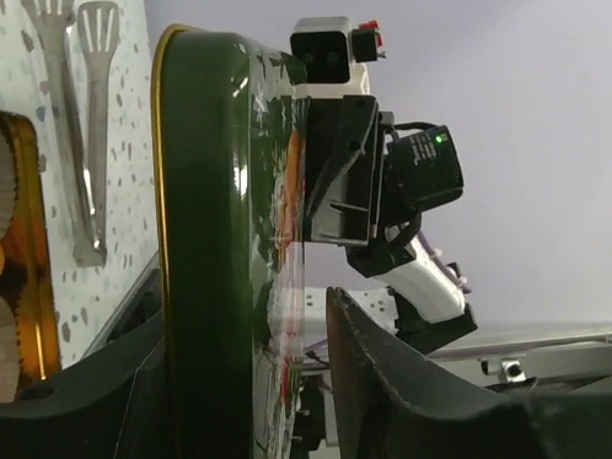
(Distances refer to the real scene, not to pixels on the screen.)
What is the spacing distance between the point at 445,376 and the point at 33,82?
410 mm

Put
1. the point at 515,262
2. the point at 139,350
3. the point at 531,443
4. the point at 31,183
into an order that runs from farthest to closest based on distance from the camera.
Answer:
the point at 515,262 > the point at 31,183 > the point at 139,350 > the point at 531,443

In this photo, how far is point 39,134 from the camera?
1.260 feet

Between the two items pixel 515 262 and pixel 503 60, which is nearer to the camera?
pixel 503 60

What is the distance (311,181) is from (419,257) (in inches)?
10.64

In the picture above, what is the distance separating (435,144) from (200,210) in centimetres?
34.5

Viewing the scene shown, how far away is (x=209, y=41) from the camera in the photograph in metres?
0.072

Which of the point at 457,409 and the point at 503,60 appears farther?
the point at 503,60

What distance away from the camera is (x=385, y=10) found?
2.626ft

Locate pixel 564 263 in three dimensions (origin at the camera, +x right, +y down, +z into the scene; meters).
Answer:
(0.508, 0.066, 0.951)

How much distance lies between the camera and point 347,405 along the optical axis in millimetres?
95

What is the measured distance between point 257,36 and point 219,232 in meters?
0.800

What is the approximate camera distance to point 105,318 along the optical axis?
1.630 feet

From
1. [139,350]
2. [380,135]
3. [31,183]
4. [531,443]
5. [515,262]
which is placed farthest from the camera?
[515,262]

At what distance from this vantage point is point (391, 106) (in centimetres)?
84.1

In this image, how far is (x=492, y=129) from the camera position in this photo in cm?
86.4

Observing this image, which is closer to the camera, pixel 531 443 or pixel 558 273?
pixel 531 443

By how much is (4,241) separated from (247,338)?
0.238 meters

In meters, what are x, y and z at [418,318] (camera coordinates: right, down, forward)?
(0.148, 0.117, 0.641)

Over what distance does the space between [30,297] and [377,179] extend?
23.2 cm

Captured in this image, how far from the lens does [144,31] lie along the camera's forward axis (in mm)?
737

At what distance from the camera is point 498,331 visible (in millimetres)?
991

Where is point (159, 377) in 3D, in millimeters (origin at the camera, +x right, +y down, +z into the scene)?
(-26, 26, 85)
